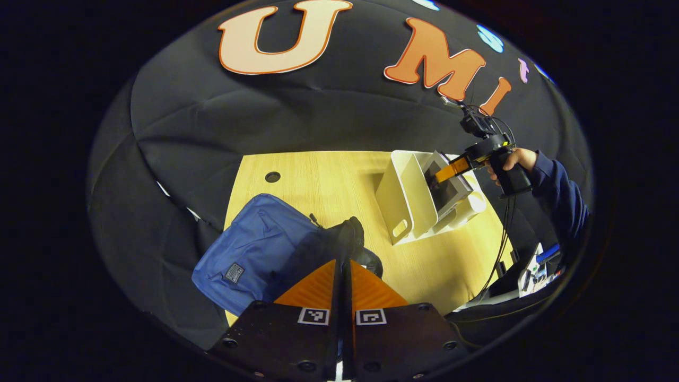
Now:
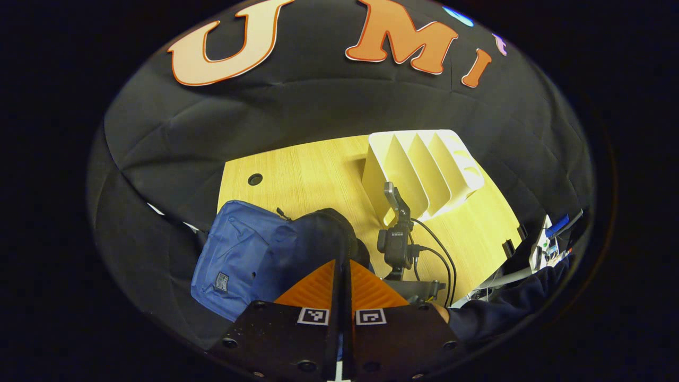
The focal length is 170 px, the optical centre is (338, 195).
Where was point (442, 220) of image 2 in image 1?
[444, 238]
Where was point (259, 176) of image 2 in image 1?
[276, 174]
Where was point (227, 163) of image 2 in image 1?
[245, 157]
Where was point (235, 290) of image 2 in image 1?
[247, 284]
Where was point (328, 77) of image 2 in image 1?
[364, 92]
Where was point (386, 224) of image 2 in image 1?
[395, 235]
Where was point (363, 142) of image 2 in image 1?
[379, 158]
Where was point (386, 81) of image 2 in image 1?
[412, 103]
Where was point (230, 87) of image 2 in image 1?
[271, 82]
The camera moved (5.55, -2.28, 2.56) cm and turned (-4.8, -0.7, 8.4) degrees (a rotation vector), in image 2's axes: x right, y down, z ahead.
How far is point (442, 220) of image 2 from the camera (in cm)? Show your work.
Match in image 1: (444, 238)
Lens distortion: too large to triangulate
Estimated depth ~ 50.5 cm
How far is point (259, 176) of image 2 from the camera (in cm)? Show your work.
Match in image 1: (276, 174)
Lens distortion: too large to triangulate
Estimated depth ~ 58.2 cm
